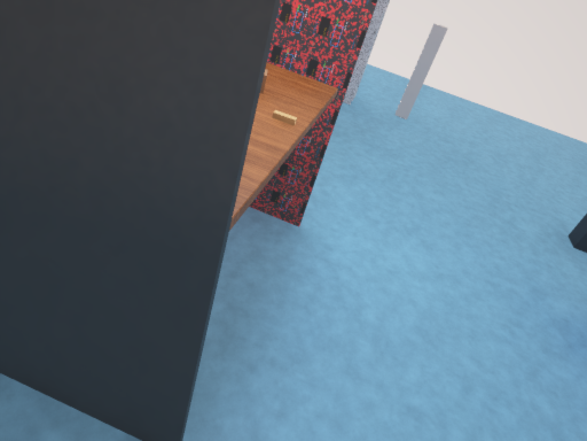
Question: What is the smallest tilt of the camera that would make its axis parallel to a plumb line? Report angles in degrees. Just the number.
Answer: 55

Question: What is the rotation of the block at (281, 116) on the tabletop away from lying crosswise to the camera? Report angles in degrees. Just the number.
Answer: 15

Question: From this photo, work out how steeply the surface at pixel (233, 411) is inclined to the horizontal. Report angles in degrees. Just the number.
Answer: 0

